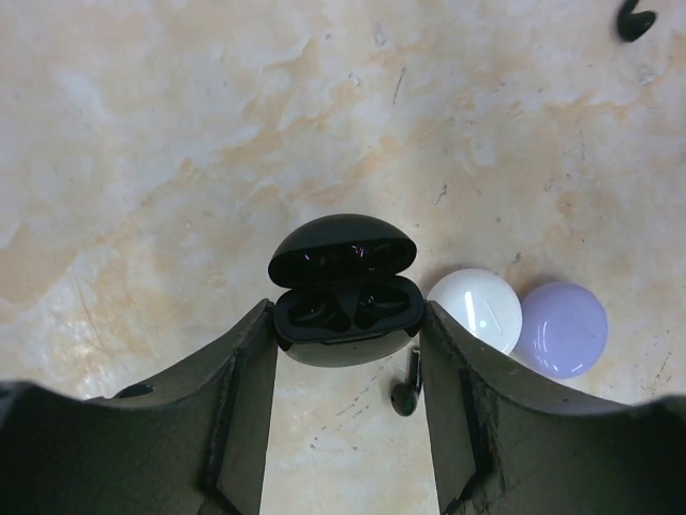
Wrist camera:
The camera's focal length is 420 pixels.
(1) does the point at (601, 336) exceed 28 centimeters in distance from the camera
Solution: No
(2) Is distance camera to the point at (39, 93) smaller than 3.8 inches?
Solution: No
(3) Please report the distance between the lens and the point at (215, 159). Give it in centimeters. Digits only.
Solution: 19
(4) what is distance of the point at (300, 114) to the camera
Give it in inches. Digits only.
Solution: 8
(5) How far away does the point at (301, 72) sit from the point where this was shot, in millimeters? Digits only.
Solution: 193
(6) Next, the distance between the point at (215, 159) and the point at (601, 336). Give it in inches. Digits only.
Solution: 8
